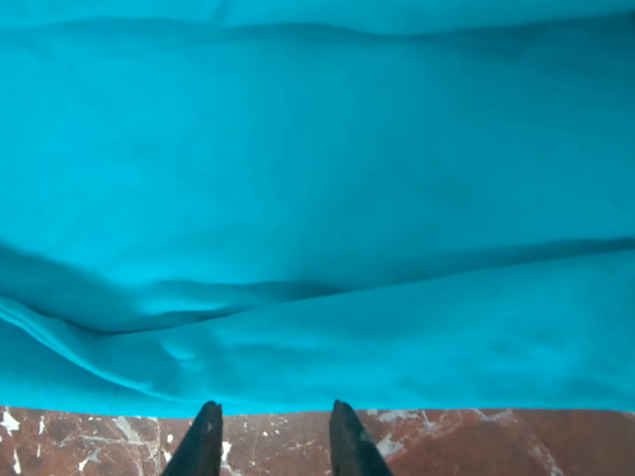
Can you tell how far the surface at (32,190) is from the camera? 11.7 centimetres
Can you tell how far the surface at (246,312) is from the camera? 13.1 centimetres
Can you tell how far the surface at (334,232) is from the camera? 13.3 centimetres
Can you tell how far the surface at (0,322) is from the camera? 11.8 centimetres
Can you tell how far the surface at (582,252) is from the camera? 13.9 centimetres
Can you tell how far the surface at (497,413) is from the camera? 16.0 centimetres
